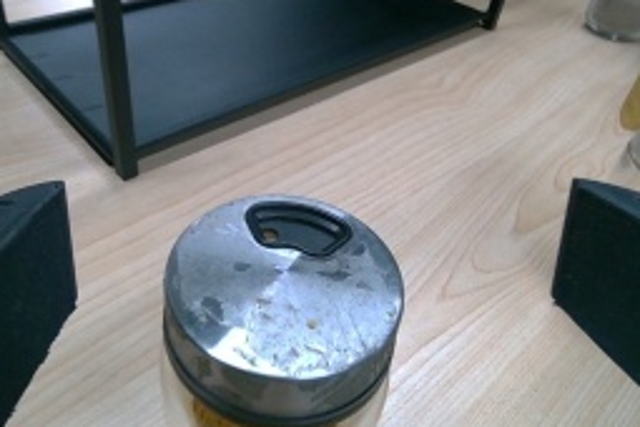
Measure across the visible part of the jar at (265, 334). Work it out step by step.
Actual size: about 5.5 cm
Edges: (164, 334), (395, 334)
Size in pixels = 395 - 164 = 231 px
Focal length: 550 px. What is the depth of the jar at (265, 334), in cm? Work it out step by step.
Depth = focal length * actual size / size in pixels = 550 * 5.5 / 231 = 13.1 cm
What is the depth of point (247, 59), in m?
0.438
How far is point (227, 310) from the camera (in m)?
0.128
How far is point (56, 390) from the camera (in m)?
0.228
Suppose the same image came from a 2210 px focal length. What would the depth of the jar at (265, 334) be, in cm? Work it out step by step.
Depth = focal length * actual size / size in pixels = 2210 * 5.5 / 231 = 52.6 cm
